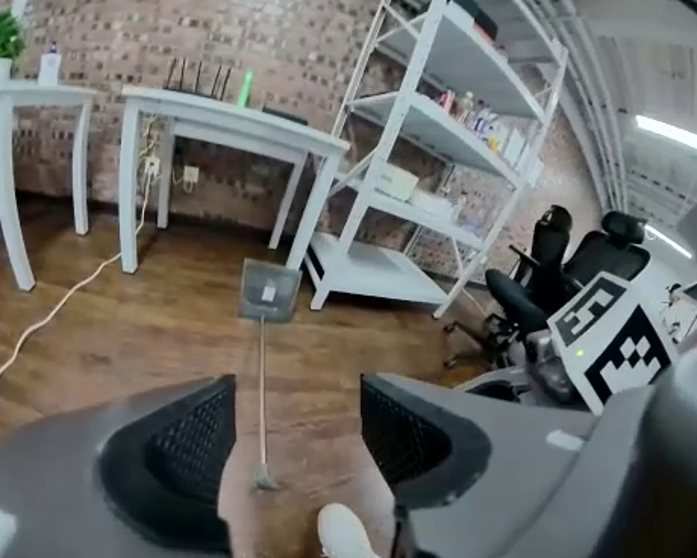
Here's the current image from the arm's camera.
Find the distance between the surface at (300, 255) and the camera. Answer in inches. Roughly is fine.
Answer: 39
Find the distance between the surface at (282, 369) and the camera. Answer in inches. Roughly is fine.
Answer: 29
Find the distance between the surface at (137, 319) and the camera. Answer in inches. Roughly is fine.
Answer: 23
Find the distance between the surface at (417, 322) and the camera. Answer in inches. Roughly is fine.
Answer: 57
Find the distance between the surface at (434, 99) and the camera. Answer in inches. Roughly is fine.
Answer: 51
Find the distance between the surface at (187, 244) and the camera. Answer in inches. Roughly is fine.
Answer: 42
